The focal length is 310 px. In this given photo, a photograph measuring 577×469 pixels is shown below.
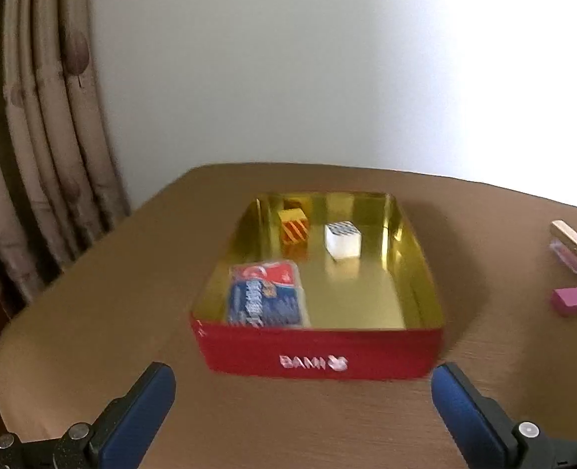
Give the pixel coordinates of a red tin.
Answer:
(316, 361)

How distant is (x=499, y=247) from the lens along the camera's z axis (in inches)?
13.08

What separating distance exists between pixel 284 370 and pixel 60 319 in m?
0.273

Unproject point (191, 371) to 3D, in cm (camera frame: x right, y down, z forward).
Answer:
(-7.9, 10.6, 21.6)

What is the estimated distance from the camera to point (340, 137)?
58.1cm

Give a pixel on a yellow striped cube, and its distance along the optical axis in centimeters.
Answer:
(294, 232), 36.4 centimeters

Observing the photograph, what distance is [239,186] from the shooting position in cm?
54.8

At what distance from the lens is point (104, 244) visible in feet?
1.357

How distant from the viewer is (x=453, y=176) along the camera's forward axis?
1.779 feet

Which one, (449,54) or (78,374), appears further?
(449,54)

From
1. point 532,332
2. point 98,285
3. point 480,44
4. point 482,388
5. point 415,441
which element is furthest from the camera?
point 480,44

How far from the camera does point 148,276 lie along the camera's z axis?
0.332m

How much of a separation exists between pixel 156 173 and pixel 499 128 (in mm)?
801

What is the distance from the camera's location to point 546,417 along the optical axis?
13.5 cm

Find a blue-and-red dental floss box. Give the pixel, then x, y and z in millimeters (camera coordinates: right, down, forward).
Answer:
(268, 300), at (-16, 51, 230)

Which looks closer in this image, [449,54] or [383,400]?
[383,400]

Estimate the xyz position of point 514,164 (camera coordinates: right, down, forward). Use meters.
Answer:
(0.446, -0.159, 0.478)

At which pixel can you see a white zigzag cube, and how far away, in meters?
[342,240], 0.325 meters

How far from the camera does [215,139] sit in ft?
2.157

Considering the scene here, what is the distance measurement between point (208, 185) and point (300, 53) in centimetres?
31.5

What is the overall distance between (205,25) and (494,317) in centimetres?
70.7
